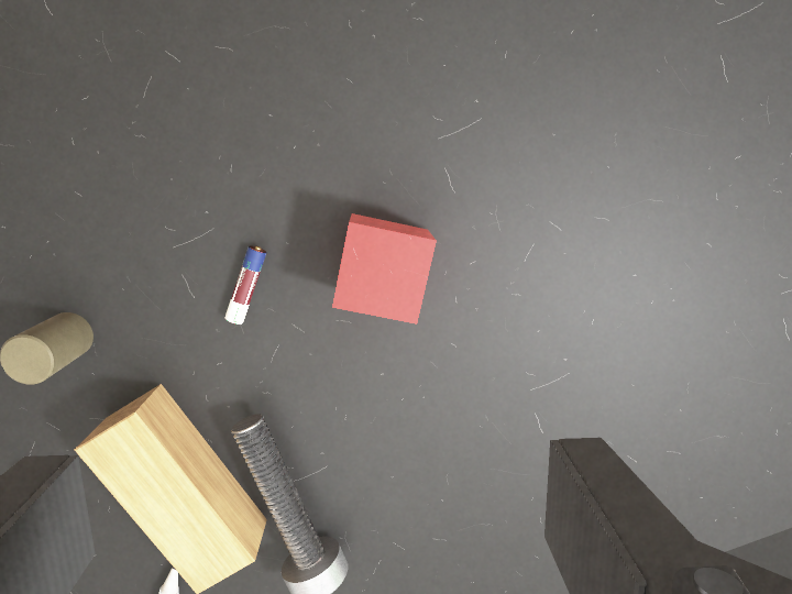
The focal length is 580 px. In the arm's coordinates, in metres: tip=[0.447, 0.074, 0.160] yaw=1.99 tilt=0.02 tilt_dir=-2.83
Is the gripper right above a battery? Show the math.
Battery: at (245, 285)
Going straight down, the gripper lands at: (353, 271)
Error right in the picture ≈ -0.060 m
Error up in the picture ≈ -0.013 m
Picture right, in the arm's axes = (cos(yaw), sin(yaw)) = (cos(1.99), sin(1.99)) = (-0.407, 0.913)
Picture up, in the arm's axes = (-sin(yaw), cos(yaw)) = (-0.913, -0.407)
Move = error right × picture right + error up × picture up = -0.060 × (-0.407, 0.913) + (-0.013) × (-0.913, -0.407) = (0.036, -0.049) m
New position = tip + move = (0.447, 0.074) + (0.036, -0.049) = (0.483, 0.025) m
Length of the move = √(0.036² + (-0.049)²) = 0.061 m
Lined up (within 0.02 m)? 0.061 ≥ 0.02, so no
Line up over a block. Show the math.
Block: at (384, 268)
Going straight down, the gripper lands at: (353, 271)
Error right in the picture ≈ 0.016 m
Error up in the picture ≈ 0.001 m
Picture right, in the arm's axes = (cos(yaw), sin(yaw)) = (cos(1.99), sin(1.99)) = (-0.407, 0.913)
Picture up, in the arm's axes = (-sin(yaw), cos(yaw)) = (-0.913, -0.407)
Move = error right × picture right + error up × picture up = 0.016 × (-0.407, 0.913) + 0.001 × (-0.913, -0.407) = (-0.007, 0.014) m
New position = tip + move = (0.447, 0.074) + (-0.007, 0.014) = (0.440, 0.088) m
Length of the move = √((-0.007)² + 0.014²) = 0.016 m
Lined up before moving (within 0.02 m)? 0.016 < 0.02, so yes
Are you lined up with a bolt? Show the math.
Bolt: at (289, 514)
Going straight down, the gripper lands at: (353, 271)
Error right in the picture ≈ -0.042 m
Error up in the picture ≈ -0.146 m
Picture right, in the arm's axes = (cos(yaw), sin(yaw)) = (cos(1.99), sin(1.99)) = (-0.407, 0.913)
Picture up, in the arm's axes = (-sin(yaw), cos(yaw)) = (-0.913, -0.407)
Move = error right × picture right + error up × picture up = -0.042 × (-0.407, 0.913) + (-0.146) × (-0.913, -0.407) = (0.150, 0.021) m
New position = tip + move = (0.447, 0.074) + (0.150, 0.021) = (0.597, 0.095) m
Length of the move = √(0.150² + 0.021²) = 0.151 m
Lined up (within 0.02 m)? 0.151 ≥ 0.02, so no
